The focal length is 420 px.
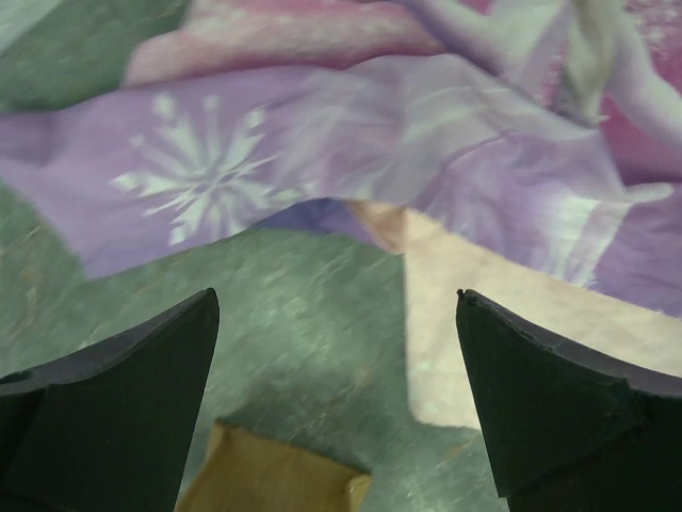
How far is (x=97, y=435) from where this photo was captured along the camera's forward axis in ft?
0.249

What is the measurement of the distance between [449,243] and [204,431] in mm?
264

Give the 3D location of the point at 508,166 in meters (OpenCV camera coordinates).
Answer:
(0.086, -0.046, 0.212)

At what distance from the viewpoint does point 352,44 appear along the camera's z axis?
8.59 inches

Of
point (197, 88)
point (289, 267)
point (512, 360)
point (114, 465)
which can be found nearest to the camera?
point (114, 465)

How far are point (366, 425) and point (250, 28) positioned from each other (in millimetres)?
295

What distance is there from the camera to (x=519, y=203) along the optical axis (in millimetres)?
235

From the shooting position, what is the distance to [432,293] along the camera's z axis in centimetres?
28.8

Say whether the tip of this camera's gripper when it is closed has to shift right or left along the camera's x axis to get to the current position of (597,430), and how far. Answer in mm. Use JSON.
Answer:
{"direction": "right", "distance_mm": 45}

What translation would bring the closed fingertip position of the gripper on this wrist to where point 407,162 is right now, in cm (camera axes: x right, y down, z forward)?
(3.8, -6.8, 7.4)

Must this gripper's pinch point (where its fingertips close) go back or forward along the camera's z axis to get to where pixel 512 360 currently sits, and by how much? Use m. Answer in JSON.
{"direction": "back", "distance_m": 0.047}

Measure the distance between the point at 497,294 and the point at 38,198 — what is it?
325mm

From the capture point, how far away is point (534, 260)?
261 mm

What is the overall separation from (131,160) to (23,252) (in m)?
0.151

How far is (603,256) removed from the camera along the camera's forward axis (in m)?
0.259

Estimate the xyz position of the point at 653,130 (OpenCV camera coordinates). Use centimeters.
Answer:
(18.0, -7.3, 23.7)

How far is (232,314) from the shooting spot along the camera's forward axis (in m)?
0.325

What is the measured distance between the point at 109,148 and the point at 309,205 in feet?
0.431

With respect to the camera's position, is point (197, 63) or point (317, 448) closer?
point (197, 63)

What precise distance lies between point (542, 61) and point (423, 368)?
20.7 cm

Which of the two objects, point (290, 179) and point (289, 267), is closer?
point (290, 179)

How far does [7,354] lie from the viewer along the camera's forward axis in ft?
1.187

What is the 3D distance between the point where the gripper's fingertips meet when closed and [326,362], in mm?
189

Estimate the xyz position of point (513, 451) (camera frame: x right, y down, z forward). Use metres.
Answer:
(0.043, 0.048, 0.102)

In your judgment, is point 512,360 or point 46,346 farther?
point 46,346

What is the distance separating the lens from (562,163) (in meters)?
0.214

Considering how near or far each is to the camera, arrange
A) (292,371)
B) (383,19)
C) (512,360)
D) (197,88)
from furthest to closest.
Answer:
(292,371) → (197,88) → (383,19) → (512,360)
